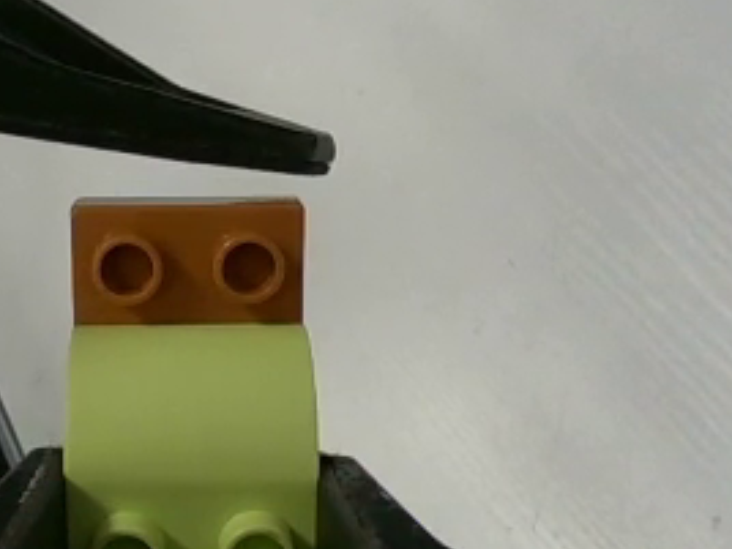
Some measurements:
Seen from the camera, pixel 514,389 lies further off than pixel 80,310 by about 23 cm.
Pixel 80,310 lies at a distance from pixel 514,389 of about 25 cm.
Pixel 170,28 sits 52 cm from the camera.
